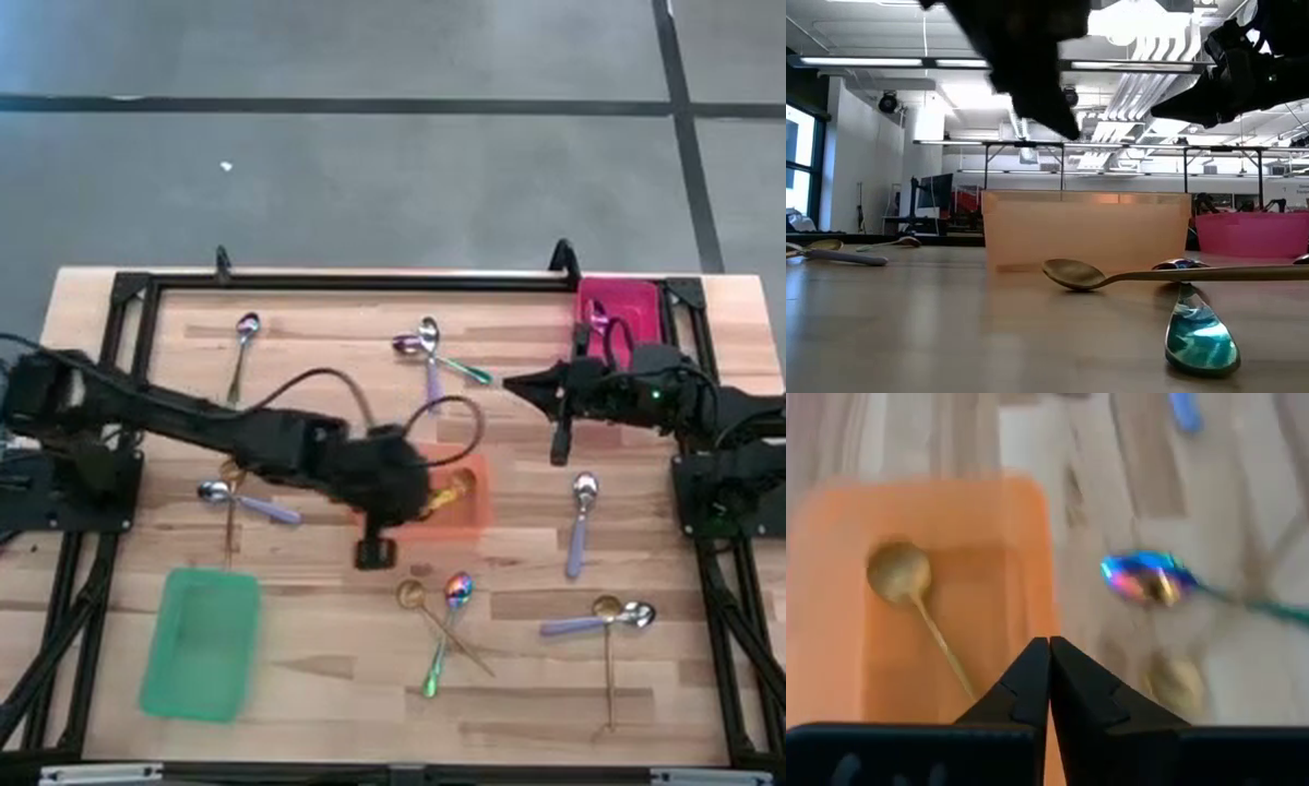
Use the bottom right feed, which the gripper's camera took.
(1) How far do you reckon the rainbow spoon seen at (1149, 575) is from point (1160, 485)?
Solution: Best guess: 7.1 cm.
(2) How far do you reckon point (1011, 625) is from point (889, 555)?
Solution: Best guess: 8.6 cm.
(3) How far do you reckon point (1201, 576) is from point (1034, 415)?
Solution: Best guess: 16.5 cm.
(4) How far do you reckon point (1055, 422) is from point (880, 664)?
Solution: Best guess: 20.7 cm.
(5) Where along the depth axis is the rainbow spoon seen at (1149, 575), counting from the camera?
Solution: Around 22.7 cm.
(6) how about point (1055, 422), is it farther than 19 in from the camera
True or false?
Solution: false
